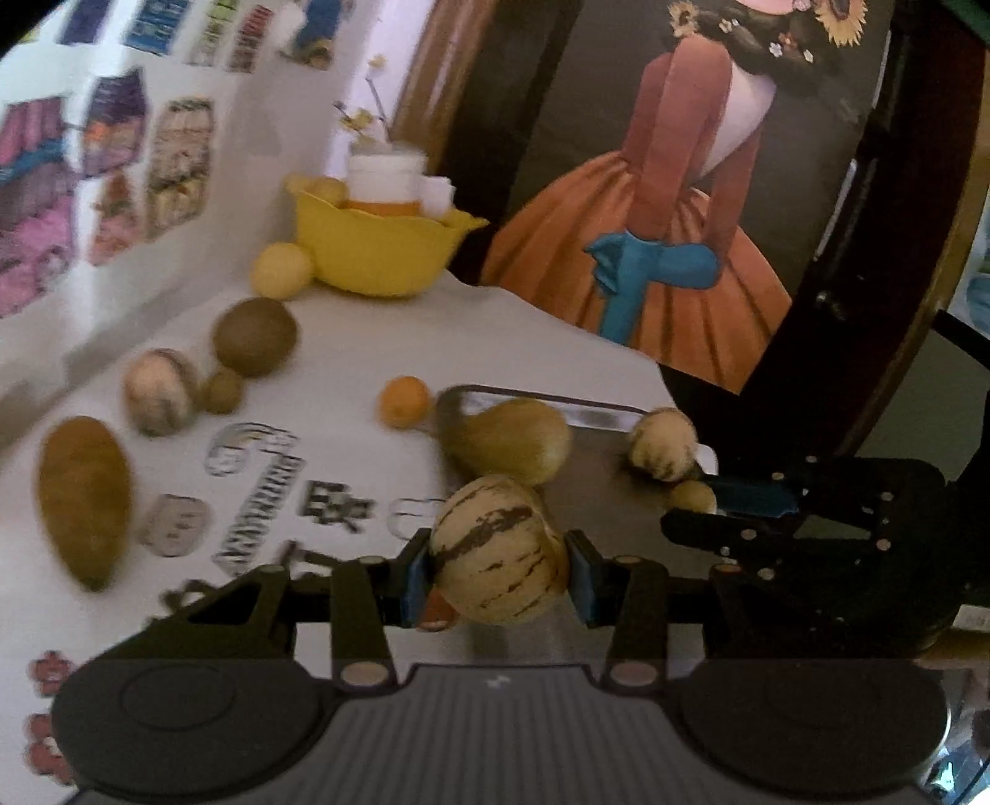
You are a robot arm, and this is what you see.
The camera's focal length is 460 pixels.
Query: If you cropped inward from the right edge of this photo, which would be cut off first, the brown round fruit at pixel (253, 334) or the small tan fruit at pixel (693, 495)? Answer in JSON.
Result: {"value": "the small tan fruit"}
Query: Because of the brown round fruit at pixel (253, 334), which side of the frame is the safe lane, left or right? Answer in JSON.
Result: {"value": "right"}
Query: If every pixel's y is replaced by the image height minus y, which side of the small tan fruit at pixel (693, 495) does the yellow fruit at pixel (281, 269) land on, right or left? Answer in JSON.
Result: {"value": "left"}
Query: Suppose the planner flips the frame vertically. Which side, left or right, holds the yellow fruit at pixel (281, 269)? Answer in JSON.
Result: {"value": "left"}
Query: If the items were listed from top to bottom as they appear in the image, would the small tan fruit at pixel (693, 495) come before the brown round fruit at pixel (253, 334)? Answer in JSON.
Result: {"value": "no"}
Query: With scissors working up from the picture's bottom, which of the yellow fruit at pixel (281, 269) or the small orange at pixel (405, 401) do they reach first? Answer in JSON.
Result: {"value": "the small orange"}
